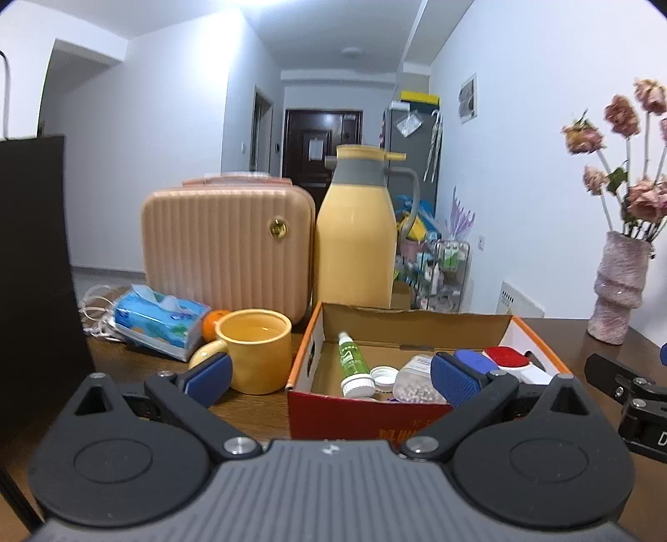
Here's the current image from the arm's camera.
Question: which of the spot at pixel (281, 45) and the spot at pixel (124, 51) does the camera see from farther away
Answer: The spot at pixel (281, 45) lies farther out.

Question: Between the spot at pixel (159, 129) and the spot at pixel (453, 195), what's the distance in feet?
Answer: I get 9.0 feet.

Question: what is distance between the spot at pixel (281, 45) and the spot at pixel (507, 245)
Give it in feet.
Answer: roughly 11.3 feet

Question: Straight-line distance, the spot at pixel (124, 51) to the spot at pixel (384, 267) in feet?
Answer: Estimated: 12.3 feet.

Question: Distance from camera: which is greater, the spot at pixel (426, 210) or the spot at pixel (507, 245)?
Answer: Probably the spot at pixel (426, 210).

Question: Along the camera's optical axis, how much farther is the spot at pixel (453, 195) than the spot at pixel (384, 267) in feet?
Answer: The gap is 6.1 feet.

Question: Is the camera more than 14 feet away from the spot at pixel (159, 129)? True or false?
Answer: False

